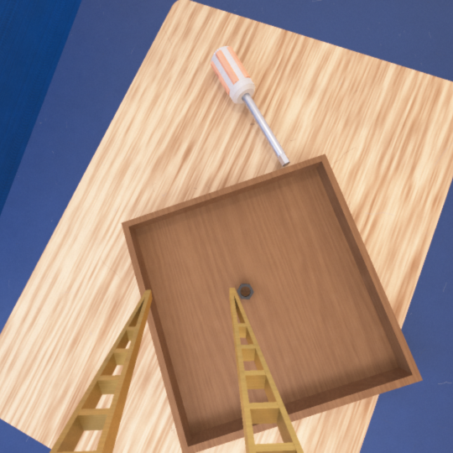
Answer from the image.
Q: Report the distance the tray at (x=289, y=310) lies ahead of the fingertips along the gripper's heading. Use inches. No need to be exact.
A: 3 inches more.
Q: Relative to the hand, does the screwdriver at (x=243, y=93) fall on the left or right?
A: Should be right.
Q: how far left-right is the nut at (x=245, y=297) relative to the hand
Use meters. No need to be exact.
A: Best guess: 0.04 meters to the right.
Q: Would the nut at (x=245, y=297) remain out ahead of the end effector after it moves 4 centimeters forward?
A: yes
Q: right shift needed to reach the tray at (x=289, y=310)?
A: yes
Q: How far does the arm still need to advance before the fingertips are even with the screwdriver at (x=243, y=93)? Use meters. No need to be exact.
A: About 0.18 meters.
